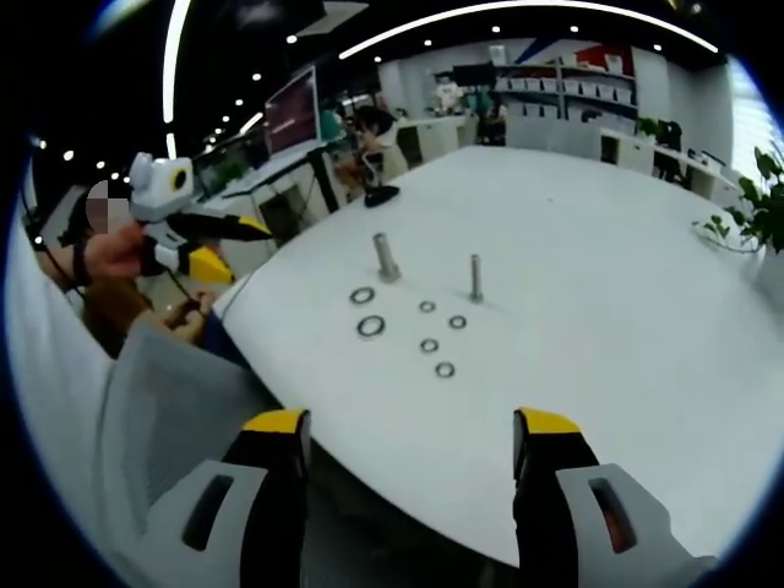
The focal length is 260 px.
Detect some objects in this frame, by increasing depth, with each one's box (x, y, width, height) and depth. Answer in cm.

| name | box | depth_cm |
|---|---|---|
| metal ring washer | [435, 361, 21, 18] | 24.2 |
| silver metal bolt | [469, 255, 15, 49] | 29.9 |
| metal ring washer | [356, 315, 30, 23] | 30.6 |
| metal ring washer | [349, 287, 26, 19] | 35.3 |
| silver metal bolt | [374, 233, 27, 50] | 35.9 |
| black computer monitor | [265, 67, 56, 90] | 61.0 |
| green potted plant | [209, 160, 37, 34] | 311.1 |

